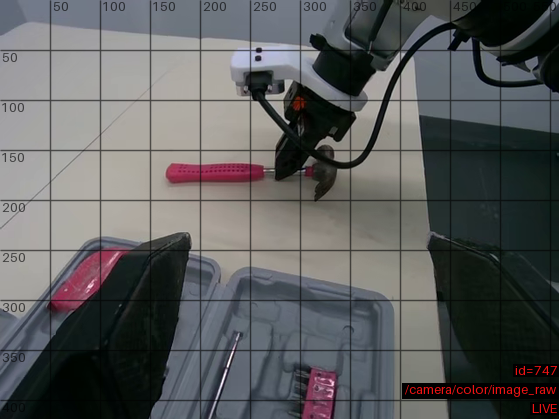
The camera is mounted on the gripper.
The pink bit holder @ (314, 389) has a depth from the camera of 0.21 m.
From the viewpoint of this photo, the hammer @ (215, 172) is 0.36 m away.
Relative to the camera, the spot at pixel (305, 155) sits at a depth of 0.33 m.
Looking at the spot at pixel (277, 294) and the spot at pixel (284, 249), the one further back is the spot at pixel (284, 249).
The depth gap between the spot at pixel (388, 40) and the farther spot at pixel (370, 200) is 0.09 m.
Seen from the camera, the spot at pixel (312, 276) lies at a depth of 0.28 m.
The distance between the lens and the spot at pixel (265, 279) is 0.26 m.
